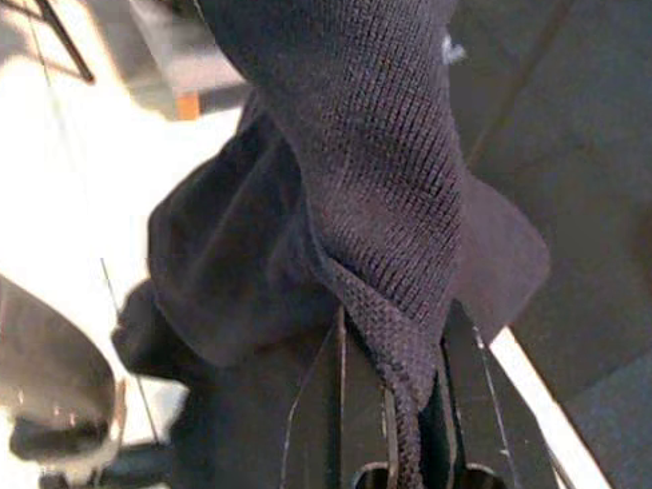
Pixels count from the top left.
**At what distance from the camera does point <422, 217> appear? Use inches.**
I'd estimate 3.2 in.

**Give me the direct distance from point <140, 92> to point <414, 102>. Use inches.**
Just about 44.5 in.

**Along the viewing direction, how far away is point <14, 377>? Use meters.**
It's roughly 0.381 m from the lens.

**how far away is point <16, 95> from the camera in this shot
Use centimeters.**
About 105.5 cm from the camera.

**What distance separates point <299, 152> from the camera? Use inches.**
It's about 3.7 in away.

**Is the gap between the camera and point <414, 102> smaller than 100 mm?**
yes

